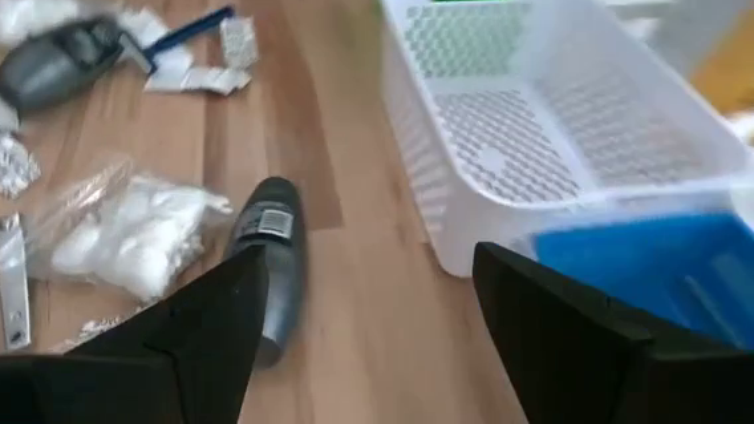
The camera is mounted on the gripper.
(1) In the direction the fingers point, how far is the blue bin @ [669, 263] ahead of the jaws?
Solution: 10.3 centimeters
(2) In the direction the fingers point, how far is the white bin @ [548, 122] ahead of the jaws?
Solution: 23.4 centimeters
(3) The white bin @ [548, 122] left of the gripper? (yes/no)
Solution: no
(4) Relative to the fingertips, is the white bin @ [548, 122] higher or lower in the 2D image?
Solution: higher
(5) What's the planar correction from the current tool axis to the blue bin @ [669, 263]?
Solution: 16.8 centimeters to the right, then 6.4 centimeters down
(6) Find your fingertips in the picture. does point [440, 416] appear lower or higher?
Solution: lower
